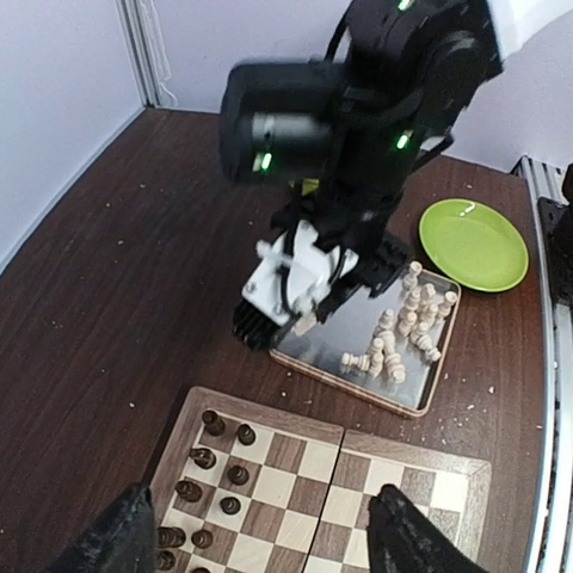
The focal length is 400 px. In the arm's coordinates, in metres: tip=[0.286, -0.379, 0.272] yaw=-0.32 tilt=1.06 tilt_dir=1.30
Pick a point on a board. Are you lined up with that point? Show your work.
Board: at (316, 472)
Going straight down, the gripper lands at: (285, 538)
Offset right in the picture ~ 0.026 m
Offset up in the picture ~ 0.056 m
Picture right, in the arm's axes = (cos(yaw), sin(yaw)) = (cos(-0.32), sin(-0.32)) = (0.949, -0.315)
Picture up, in the arm's axes = (-sin(yaw), cos(yaw)) = (0.315, 0.949)
Move = offset right * picture right + offset up * picture up = 0.026 * (0.949, -0.315) + 0.056 * (0.315, 0.949) = (0.042, 0.045) m
Target = tip + move = (0.286, -0.379) + (0.042, 0.045) = (0.328, -0.334) m
Length of the move = sqrt(0.042**2 + 0.045**2) = 0.062 m
Lined up (within 0.02 m)? 0.062 >= 0.02, so no
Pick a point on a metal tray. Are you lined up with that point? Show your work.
Metal tray: at (314, 352)
Going straight down, the gripper lands at: (285, 538)
Offset right in the picture ~ 0.031 m
Offset up in the picture ~ 0.181 m
Picture right, in the arm's axes = (cos(yaw), sin(yaw)) = (cos(-0.32), sin(-0.32)) = (0.949, -0.315)
Picture up, in the arm's axes = (-sin(yaw), cos(yaw)) = (0.315, 0.949)
Move = offset right * picture right + offset up * picture up = 0.031 * (0.949, -0.315) + 0.181 * (0.315, 0.949) = (0.086, 0.162) m
Target = tip + move = (0.286, -0.379) + (0.086, 0.162) = (0.372, -0.217) m
Length of the move = sqrt(0.086**2 + 0.162**2) = 0.183 m
Lined up (within 0.02 m)? 0.183 >= 0.02, so no
